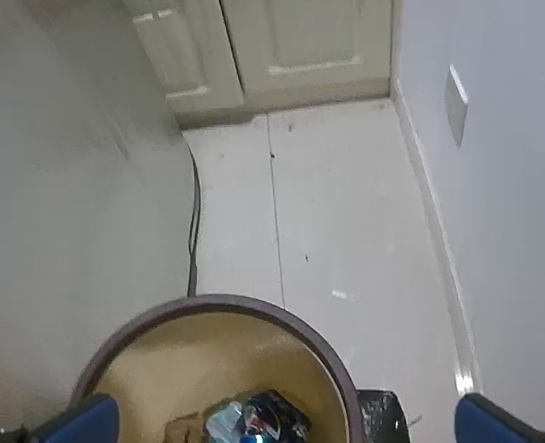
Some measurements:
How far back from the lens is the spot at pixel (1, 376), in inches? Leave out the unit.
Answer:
16.5
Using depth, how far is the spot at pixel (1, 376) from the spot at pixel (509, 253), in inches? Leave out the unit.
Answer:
23.8
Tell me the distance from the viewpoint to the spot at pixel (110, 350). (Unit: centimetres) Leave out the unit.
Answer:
42.5
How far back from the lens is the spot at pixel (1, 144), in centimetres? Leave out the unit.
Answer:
48.2
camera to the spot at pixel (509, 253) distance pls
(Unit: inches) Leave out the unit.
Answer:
24.5
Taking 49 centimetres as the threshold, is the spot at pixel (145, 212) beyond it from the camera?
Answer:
Yes.
